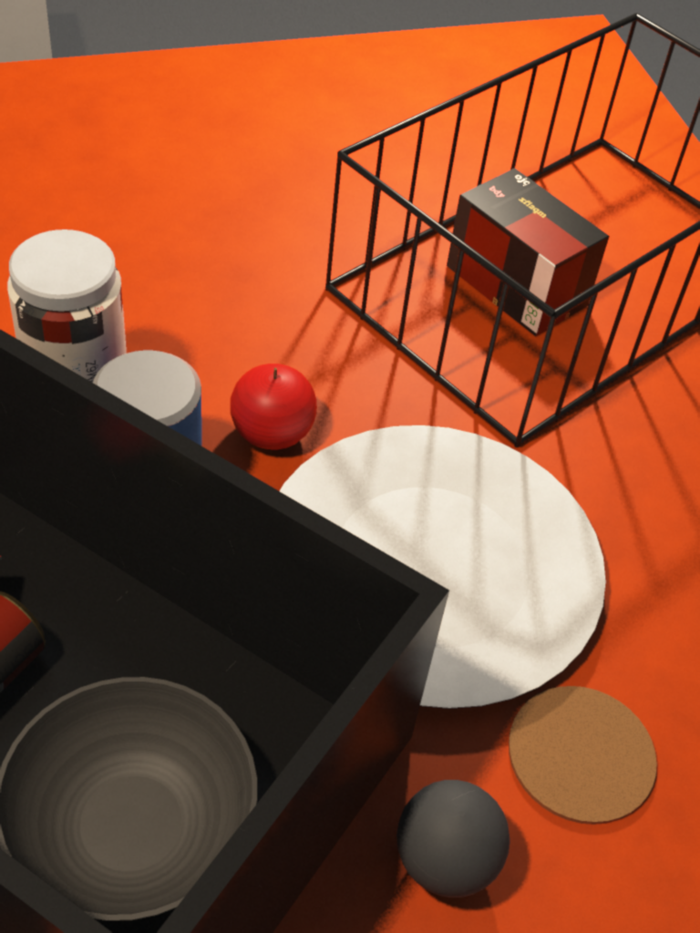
Question: Which is nearer in depth, the box located at (527, 247) or the ball located at (453, 838)?
Answer: ball

Question: distance from camera to the surface at (377, 508), in inches? Number only.
Answer: 36.3

Question: How far does the bowl located at (125, 794) lie from the point of view of this shot, in inches? Number only.
Answer: 29.8

Question: Range to the surface at (45, 706), in inches? Number only.
Answer: 31.3

